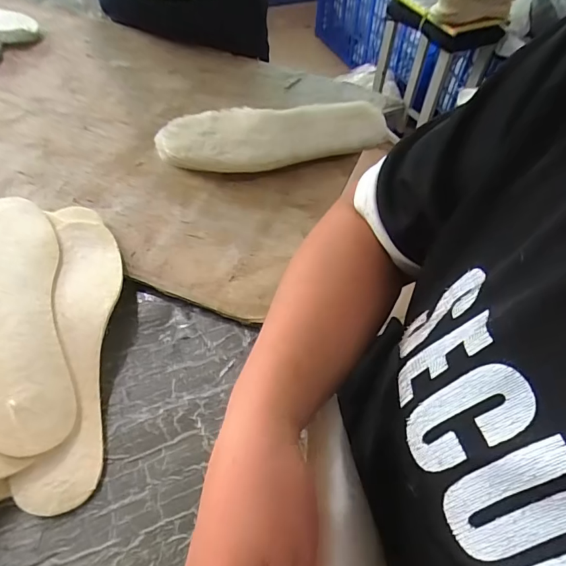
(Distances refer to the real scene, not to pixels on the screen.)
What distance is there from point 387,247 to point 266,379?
0.135m

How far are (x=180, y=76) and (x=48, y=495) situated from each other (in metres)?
0.600

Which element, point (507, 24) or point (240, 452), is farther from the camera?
point (507, 24)

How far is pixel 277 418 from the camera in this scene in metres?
0.237

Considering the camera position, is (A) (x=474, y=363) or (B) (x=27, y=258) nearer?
(A) (x=474, y=363)

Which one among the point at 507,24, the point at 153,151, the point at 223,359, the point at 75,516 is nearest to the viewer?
the point at 75,516

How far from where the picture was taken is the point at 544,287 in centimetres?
19.9

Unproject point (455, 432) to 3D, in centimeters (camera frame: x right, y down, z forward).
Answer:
(8.5, 7.3, 21.8)

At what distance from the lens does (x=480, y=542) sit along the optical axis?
205 millimetres

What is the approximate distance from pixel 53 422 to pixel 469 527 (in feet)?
0.991

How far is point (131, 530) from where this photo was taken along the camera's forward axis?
32.8 cm

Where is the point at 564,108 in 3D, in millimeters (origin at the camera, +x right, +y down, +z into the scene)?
(131, -81, 207)

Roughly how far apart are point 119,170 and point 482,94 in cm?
43.0

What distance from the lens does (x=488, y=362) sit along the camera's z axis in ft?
0.690

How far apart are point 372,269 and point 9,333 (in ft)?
0.984

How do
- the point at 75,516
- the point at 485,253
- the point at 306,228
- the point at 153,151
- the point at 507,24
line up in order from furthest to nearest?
the point at 507,24 > the point at 153,151 > the point at 306,228 > the point at 75,516 > the point at 485,253

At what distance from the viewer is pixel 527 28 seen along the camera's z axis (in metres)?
1.485

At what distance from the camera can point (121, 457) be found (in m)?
0.358

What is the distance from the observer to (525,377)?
19.8cm

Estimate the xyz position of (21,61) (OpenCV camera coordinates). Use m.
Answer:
(-0.396, -0.336, 0.672)

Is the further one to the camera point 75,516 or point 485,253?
point 75,516

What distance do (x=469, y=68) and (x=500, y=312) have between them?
5.682 ft

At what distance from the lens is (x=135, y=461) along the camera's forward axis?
35.7 centimetres
